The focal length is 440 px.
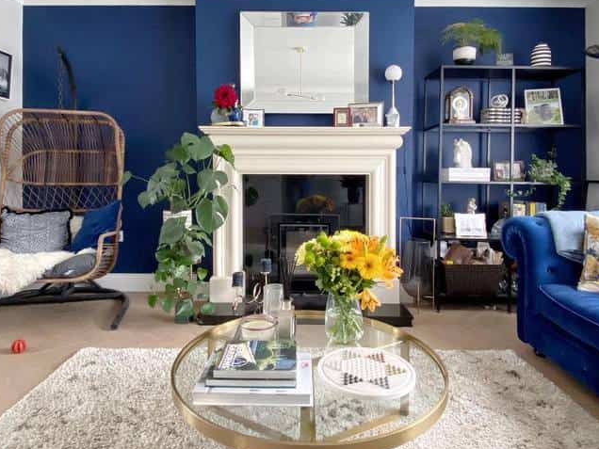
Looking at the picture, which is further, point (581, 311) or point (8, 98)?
point (8, 98)

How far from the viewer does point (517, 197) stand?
3617 millimetres

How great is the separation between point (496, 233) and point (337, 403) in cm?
265

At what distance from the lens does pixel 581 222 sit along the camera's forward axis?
7.57 ft

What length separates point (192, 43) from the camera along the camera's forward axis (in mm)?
3672

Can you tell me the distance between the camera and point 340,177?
136 inches

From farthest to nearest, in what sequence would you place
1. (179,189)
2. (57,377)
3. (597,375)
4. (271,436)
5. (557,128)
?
(557,128) > (179,189) > (57,377) > (597,375) > (271,436)

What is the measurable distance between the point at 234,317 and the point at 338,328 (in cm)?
163

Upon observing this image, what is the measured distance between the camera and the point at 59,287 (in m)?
3.31

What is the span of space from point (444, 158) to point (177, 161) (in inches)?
85.6

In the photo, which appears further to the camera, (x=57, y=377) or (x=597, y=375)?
(x=57, y=377)

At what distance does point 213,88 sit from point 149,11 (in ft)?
3.07

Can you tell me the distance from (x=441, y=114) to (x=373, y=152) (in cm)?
58

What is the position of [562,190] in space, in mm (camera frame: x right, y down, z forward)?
(2057, -272, 3354)

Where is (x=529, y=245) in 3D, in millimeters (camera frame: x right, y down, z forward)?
(1227, 104, 2304)

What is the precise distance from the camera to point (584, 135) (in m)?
3.62

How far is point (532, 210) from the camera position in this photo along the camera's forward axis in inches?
136

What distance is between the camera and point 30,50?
3721 mm

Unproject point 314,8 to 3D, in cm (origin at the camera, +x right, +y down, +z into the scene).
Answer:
(12, -173, 340)

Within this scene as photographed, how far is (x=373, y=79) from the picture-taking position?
345 cm

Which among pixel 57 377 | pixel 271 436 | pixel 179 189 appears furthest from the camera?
pixel 179 189

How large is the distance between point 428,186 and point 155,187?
219 cm

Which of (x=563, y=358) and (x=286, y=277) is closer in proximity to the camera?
(x=563, y=358)
